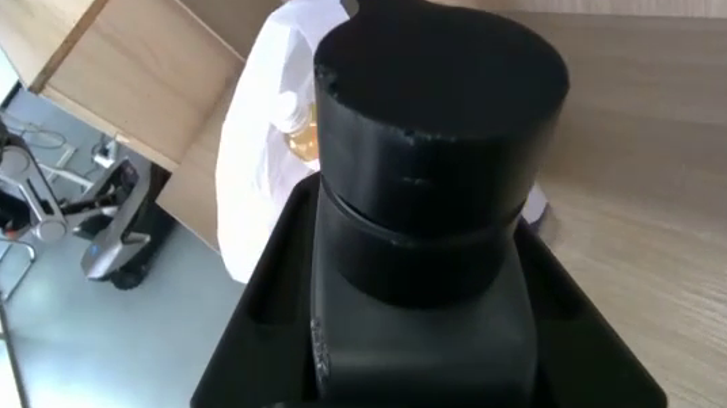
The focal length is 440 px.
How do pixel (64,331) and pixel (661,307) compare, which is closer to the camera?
pixel (661,307)
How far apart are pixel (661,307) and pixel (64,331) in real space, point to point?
2.547 metres
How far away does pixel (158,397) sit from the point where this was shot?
1.621 metres
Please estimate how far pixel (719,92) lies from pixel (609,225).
0.159 metres
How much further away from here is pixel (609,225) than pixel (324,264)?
0.333 metres
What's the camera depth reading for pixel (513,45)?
0.068 metres
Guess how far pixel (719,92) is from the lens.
0.413 metres
